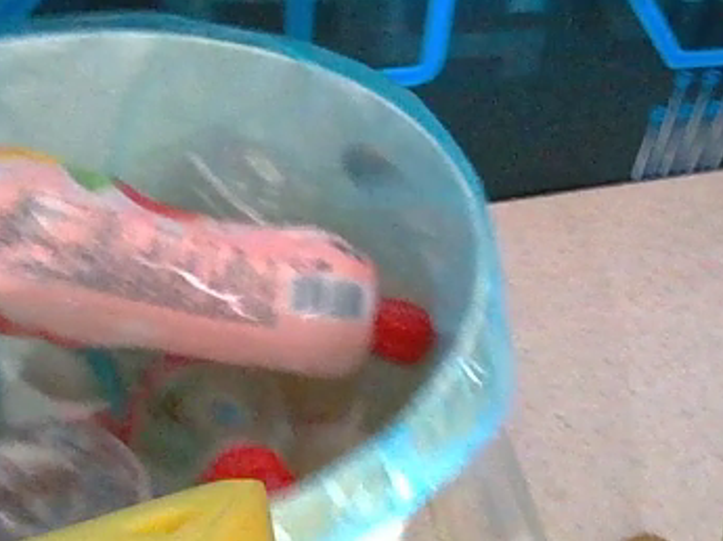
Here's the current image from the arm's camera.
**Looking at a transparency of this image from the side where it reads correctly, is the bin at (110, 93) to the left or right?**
left

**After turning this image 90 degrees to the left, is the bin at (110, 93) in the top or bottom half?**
bottom

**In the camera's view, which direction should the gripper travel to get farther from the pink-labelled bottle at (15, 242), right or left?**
right

